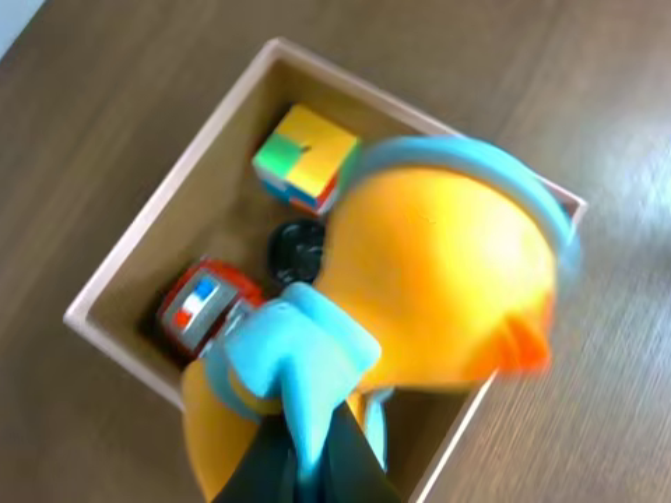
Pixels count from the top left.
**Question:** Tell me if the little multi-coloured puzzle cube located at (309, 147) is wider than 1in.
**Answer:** yep

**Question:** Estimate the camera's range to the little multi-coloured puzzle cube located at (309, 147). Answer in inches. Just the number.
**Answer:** 11.6

